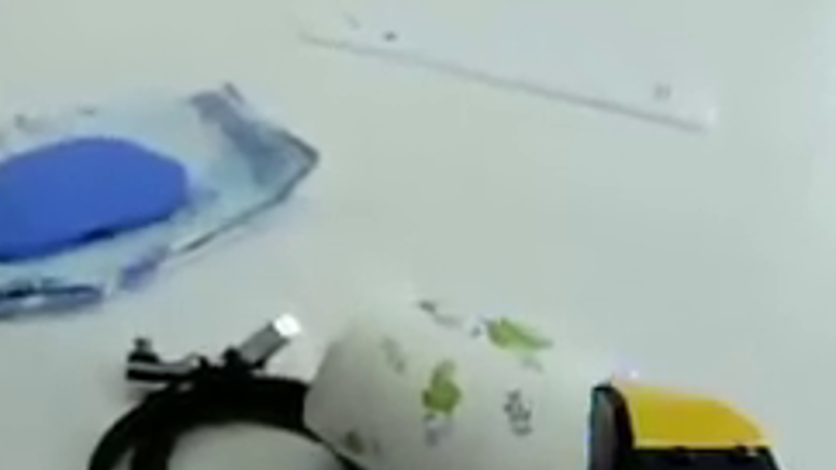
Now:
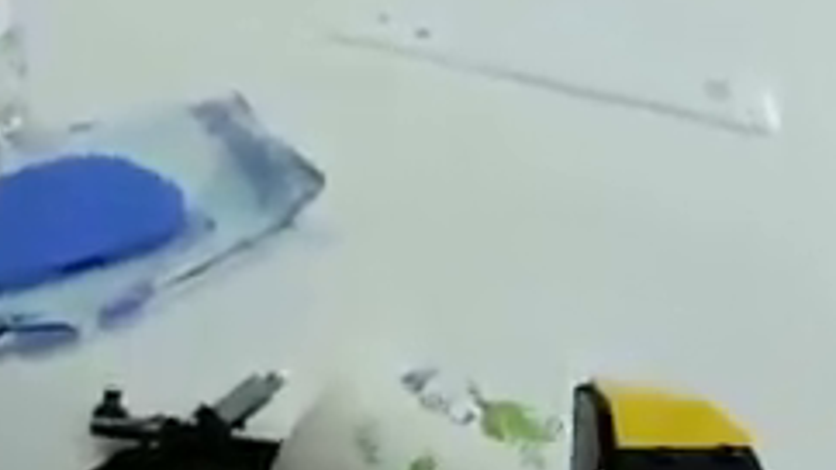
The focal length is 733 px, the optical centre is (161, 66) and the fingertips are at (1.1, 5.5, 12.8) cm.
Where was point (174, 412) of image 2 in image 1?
[204, 354]
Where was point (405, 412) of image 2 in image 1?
[423, 331]
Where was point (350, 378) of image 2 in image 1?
[369, 311]
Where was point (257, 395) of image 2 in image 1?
[275, 340]
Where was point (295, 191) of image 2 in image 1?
[290, 167]
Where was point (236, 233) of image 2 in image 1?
[238, 205]
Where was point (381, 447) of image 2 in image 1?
[405, 360]
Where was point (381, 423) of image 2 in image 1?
[401, 342]
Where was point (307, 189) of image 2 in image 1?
[302, 165]
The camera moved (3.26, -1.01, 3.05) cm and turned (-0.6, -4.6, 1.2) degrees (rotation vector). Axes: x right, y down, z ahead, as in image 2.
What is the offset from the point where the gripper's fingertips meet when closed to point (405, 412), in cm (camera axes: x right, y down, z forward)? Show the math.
In image 1: (423, 331)
Lens distortion: significant, but it mostly cancels in the depth
Corrected for the turn = (423, 331) rotated by (0.6, 4.6, -1.2) degrees = (496, 325)
Parallax in x = 496 - 405 = 91 px
Pixels from centre = 496 - 161 = 335 px
Depth = (focal length * move right - pixels from centre * move ahead) / parallax = (733 * 3.26 - 335 * 3.05) / 91 = (2389.58 - 1021.75) / 91 = 1367.83 / 91 = 15.0 cm
Right of the camera ≈ 5.7 cm
Down from the camera ≈ 8.0 cm
Offset = (right, down, depth) - fingertips = (5.7, 8.0, 15.0) - (1.1, 5.5, 12.8) = (4.6, 2.5, 2.2) cm
If I closed now, would that point be between the fingertips? no
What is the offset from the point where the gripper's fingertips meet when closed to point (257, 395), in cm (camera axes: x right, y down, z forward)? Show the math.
In image 1: (275, 340)
Lens distortion: significant, but it mostly cancels in the depth
Corrected for the turn = (275, 340) rotated by (0.6, 4.6, -1.2) degrees = (341, 333)
Parallax in x = 341 - 257 = 84 px
Pixels from centre = 341 - 161 = 180 px
Depth = (focal length * move right - pixels from centre * move ahead) / parallax = (733 * 3.26 - 180 * 3.05) / 84 = (2389.58 - 549) / 84 = 1840.58 / 84 = 21.9 cm
Right of the camera ≈ 3.1 cm
Down from the camera ≈ 10.7 cm
Offset = (right, down, depth) - fingertips = (3.1, 10.7, 21.9) - (1.1, 5.5, 12.8) = (2.0, 5.2, 9.1) cm
If I closed now, would that point be between the fingertips? no
